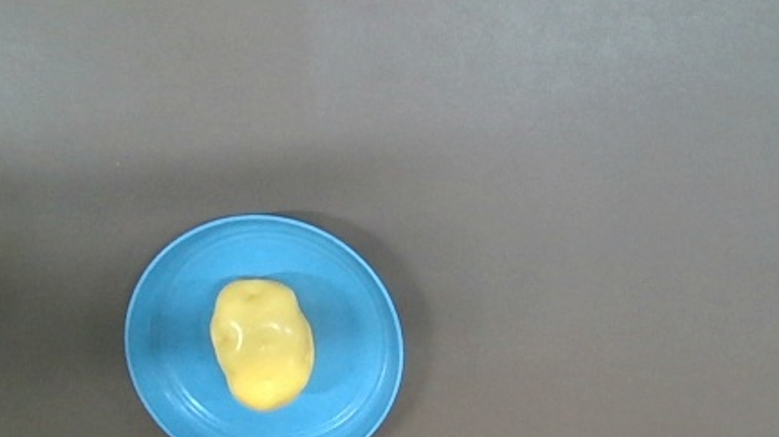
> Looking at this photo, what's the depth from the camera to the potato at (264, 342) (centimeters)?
It's 46 centimeters away.
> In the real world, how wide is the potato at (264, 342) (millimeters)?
My estimate is 65 millimeters.
